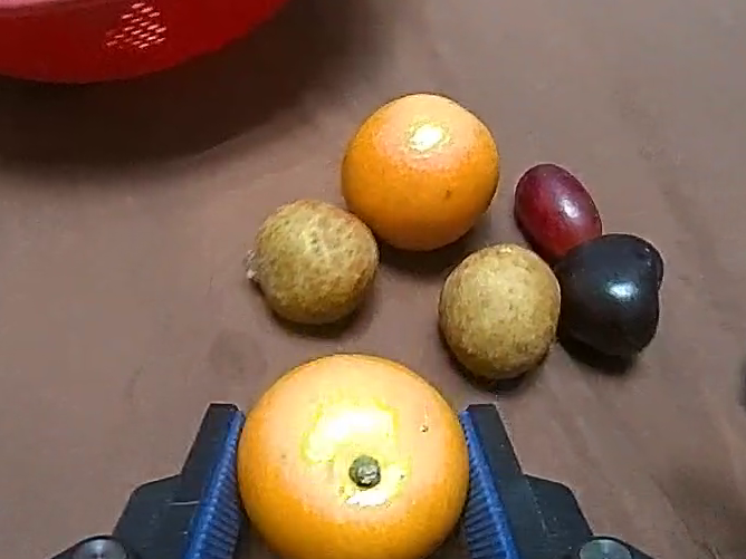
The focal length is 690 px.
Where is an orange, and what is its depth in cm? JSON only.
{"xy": [355, 460], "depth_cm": 9.4}
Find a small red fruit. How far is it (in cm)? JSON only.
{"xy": [553, 208], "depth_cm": 16.4}
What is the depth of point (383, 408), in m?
0.099
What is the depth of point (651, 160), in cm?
20.0
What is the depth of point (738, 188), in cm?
19.7
